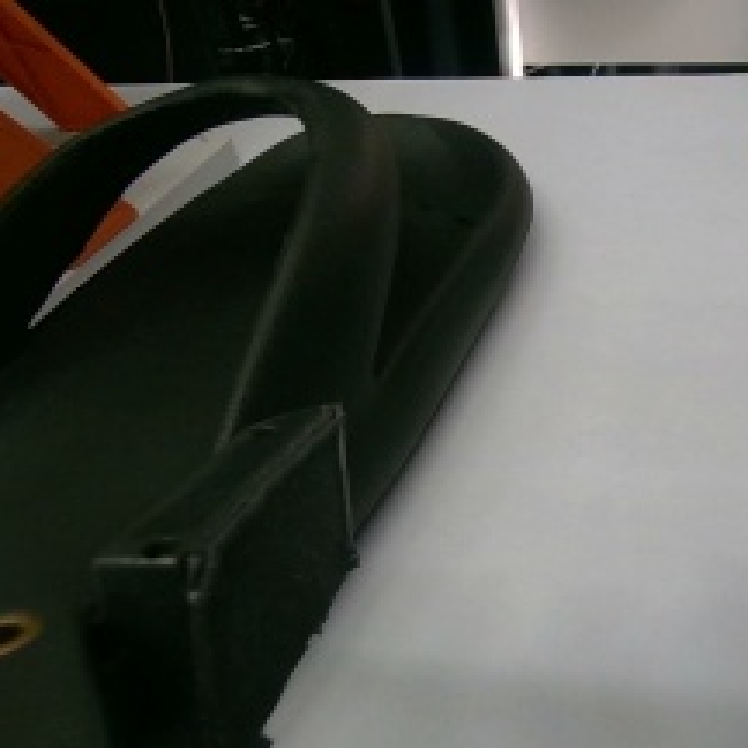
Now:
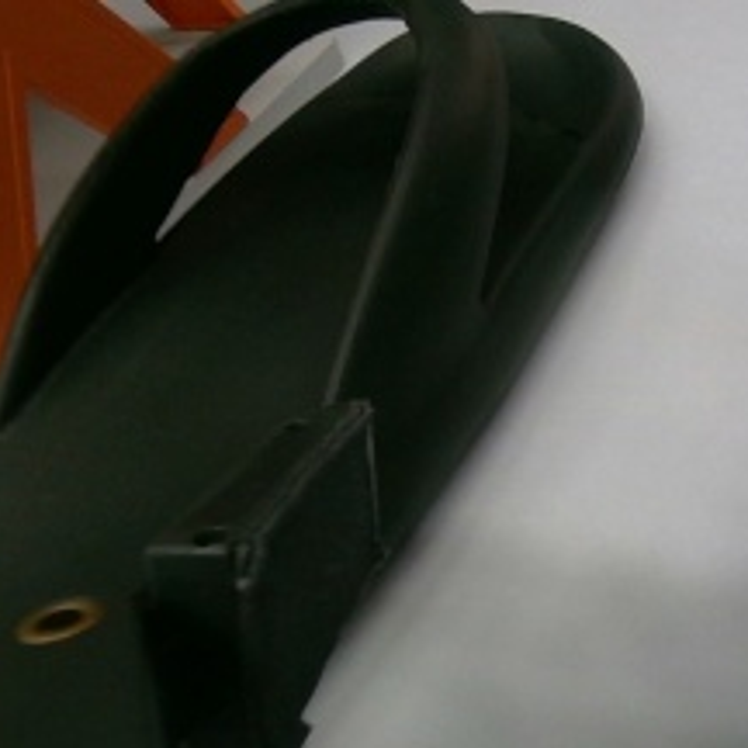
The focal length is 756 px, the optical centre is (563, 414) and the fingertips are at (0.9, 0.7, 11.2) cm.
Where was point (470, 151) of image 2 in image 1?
[362, 231]
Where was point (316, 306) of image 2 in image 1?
[202, 388]
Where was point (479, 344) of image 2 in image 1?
[374, 418]
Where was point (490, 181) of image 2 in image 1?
[381, 260]
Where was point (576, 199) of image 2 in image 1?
[469, 280]
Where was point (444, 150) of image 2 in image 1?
[335, 229]
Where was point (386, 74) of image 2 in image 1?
[279, 169]
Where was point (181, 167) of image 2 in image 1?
[60, 255]
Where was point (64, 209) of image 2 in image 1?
out of view
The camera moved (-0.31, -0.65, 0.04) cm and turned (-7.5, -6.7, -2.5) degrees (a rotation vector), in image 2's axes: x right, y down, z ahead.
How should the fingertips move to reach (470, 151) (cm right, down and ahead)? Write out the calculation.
Same point in image 1: (362, 231)
Lens distortion: small
Without the rotation = (362, 231) rotated by (7.5, 6.7, 2.5) degrees = (458, 121)
Disparity in y = 121 - 151 = -30 px
Pixels from centre = 121 - 414 = -293 px
Depth = (focal length * move down - pixels from centre * move ahead) / disparity = (756 * (-0.65) - (-293) * 0.04) / (-30) = (-491.4 - (-11.72)) / (-30) = -479.68 / (-30) = 16.0 cm
Right of the camera = (x - centre x) * depth / focal length = (470 - 563) * 16.0 / 756 = -2.0 cm
Down from the camera = (y - centre y) * depth / focal length = (151 - 414) * 16.0 / 756 = -5.6 cm
From the fingertips = (right, down, depth) - fingertips = (-2.0, -5.6, 16.0) - (0.9, 0.7, 11.2) = (-2.9, -6.3, 4.8) cm
Is that point where the fingertips would close? no
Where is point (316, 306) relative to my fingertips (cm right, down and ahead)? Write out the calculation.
Same point in image 1: (202, 388)
Lens distortion: small
Without the rotation = (202, 388) rotated by (7.5, 6.7, 2.5) degrees = (305, 278)
Disparity in y = 278 - 306 = -28 px
Pixels from centre = 278 - 414 = -136 px
Depth = (focal length * move down - pixels from centre * move ahead) / disparity = (756 * (-0.65) - (-136) * 0.04) / (-28) = (-491.4 - (-5.44)) / (-28) = -485.96 / (-28) = 17.4 cm
Right of the camera = (x - centre x) * depth / focal length = (316 - 563) * 17.4 / 756 = -5.7 cm
Down from the camera = (y - centre y) * depth / focal length = (306 - 414) * 17.4 / 756 = -2.5 cm
From the fingertips = (right, down, depth) - fingertips = (-5.7, -2.5, 17.4) - (0.9, 0.7, 11.2) = (-6.6, -3.2, 6.2) cm
Is that point where the fingertips would close? no
